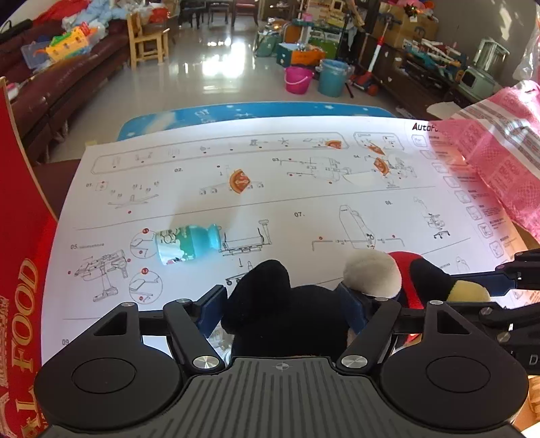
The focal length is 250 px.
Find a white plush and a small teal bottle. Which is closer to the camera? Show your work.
White plush: at (372, 273), depth ≈ 12.7 cm
Small teal bottle: at (182, 244), depth ≈ 21.5 cm
Compare the depths: 12.7 < 21.5
Closer: white plush
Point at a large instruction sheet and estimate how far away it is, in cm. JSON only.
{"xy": [334, 186], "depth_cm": 33.0}
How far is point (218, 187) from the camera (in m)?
0.300
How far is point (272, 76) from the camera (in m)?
1.818
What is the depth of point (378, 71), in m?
1.693
